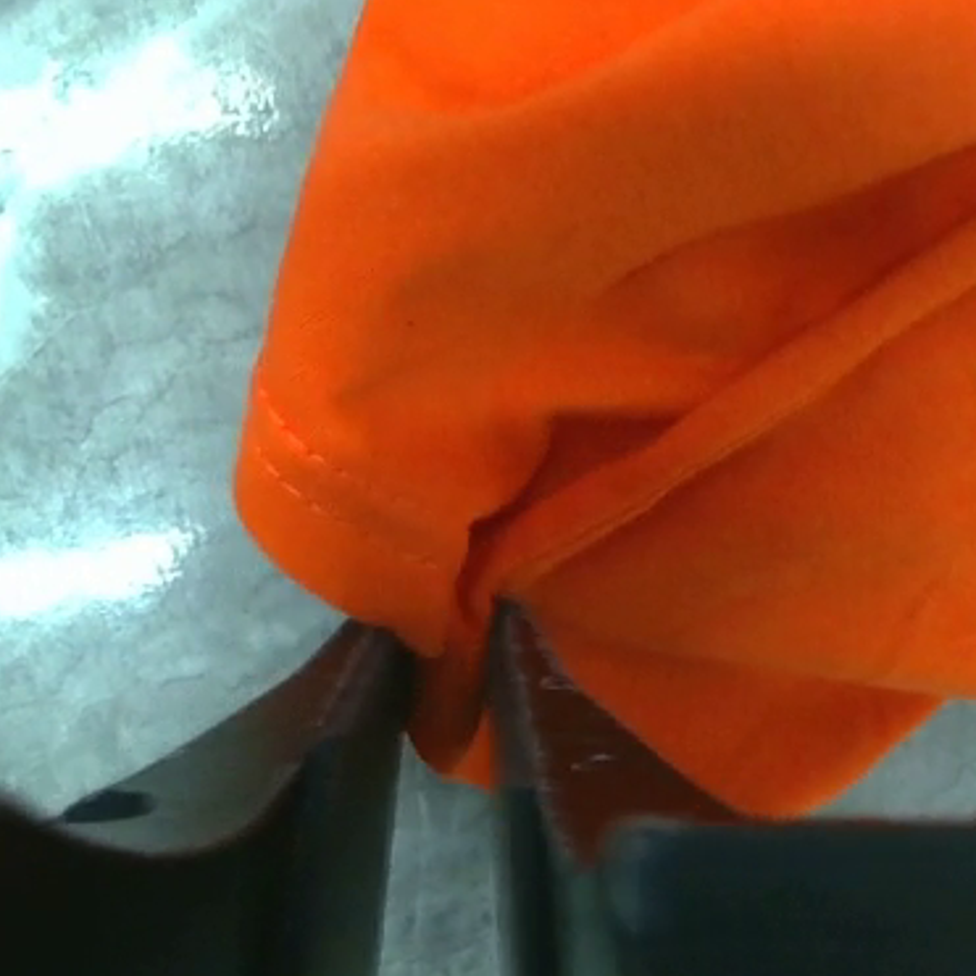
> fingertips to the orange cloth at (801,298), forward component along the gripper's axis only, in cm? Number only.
2.0
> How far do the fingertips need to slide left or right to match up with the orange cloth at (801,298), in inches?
1.8 to the right
